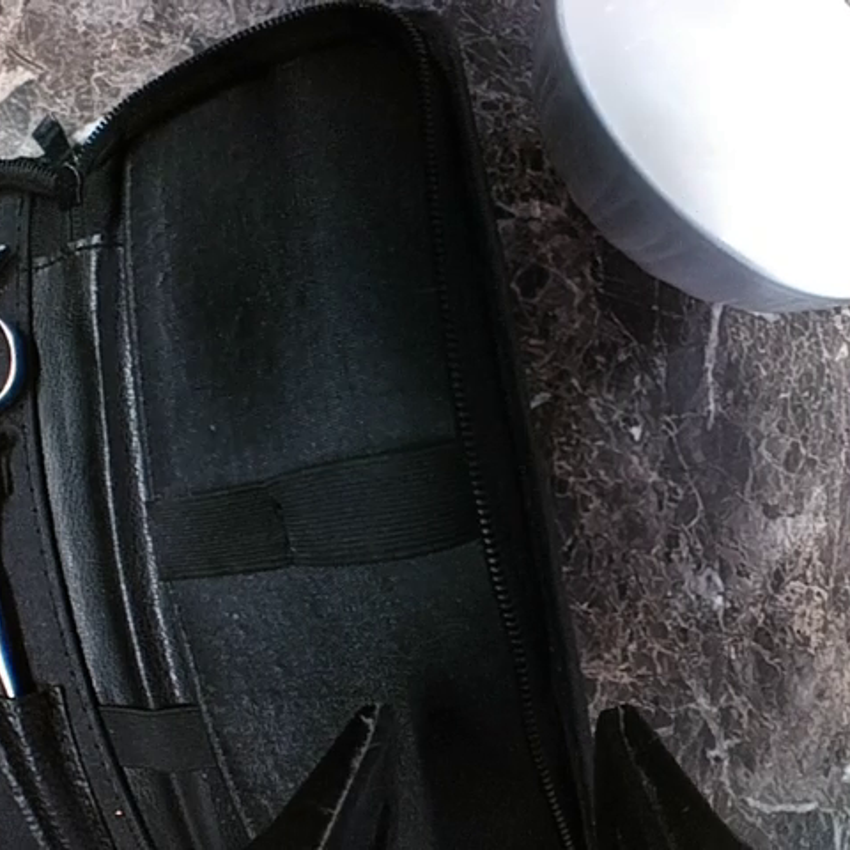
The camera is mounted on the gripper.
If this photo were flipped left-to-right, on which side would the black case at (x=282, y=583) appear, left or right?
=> right
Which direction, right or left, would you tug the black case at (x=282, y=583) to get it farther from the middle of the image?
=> left
